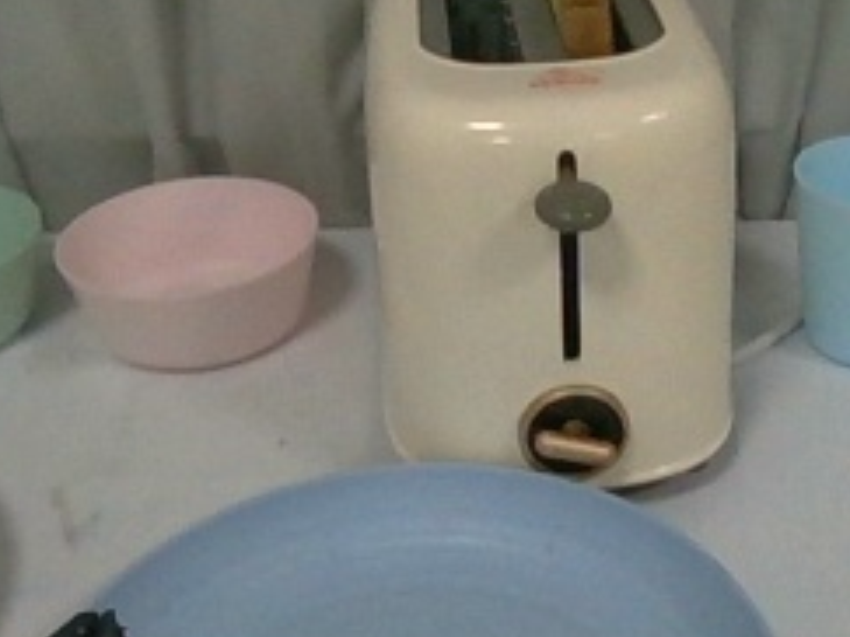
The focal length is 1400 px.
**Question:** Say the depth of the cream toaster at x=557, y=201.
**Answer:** Estimated at 0.444m.

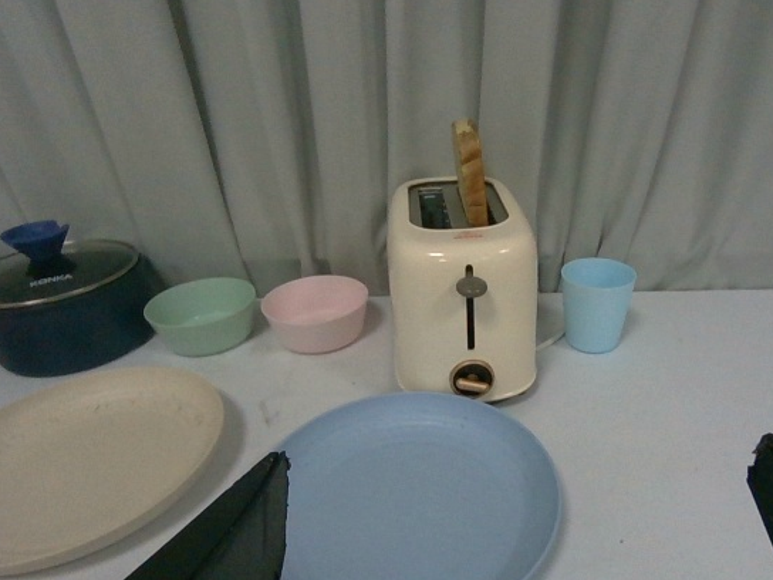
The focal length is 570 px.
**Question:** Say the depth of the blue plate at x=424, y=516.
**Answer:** Estimated at 0.412m.

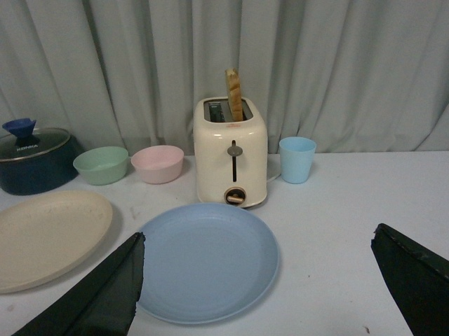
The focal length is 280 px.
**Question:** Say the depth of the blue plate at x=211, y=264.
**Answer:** Estimated at 0.412m.

